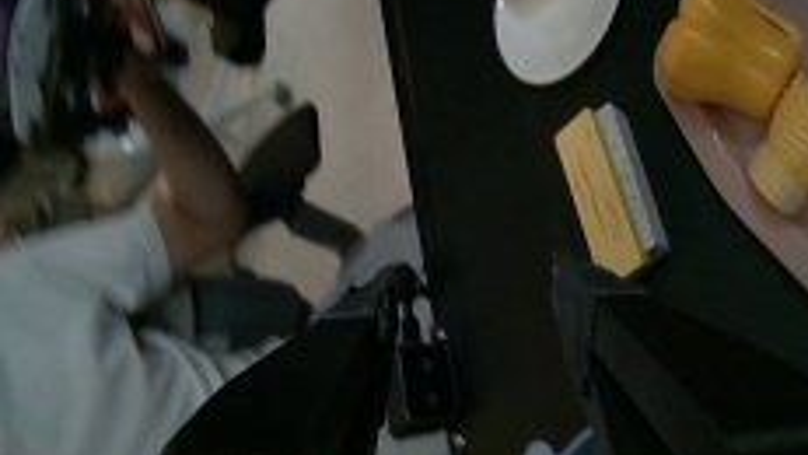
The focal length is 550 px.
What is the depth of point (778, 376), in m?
0.08
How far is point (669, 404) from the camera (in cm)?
8.6
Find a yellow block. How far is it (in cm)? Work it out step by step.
Position in the image: (610, 236)
Edges: (573, 205), (616, 189)
Size in pixels = sqrt((616 - 573)**2 + (205 - 189)**2) = 46 px
Real size ~ 2.6 cm
Distance from the camera = focal length * real size / size in pixels = 550 * 2.6 / 46 = 31.1 cm
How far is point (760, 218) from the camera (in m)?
0.27
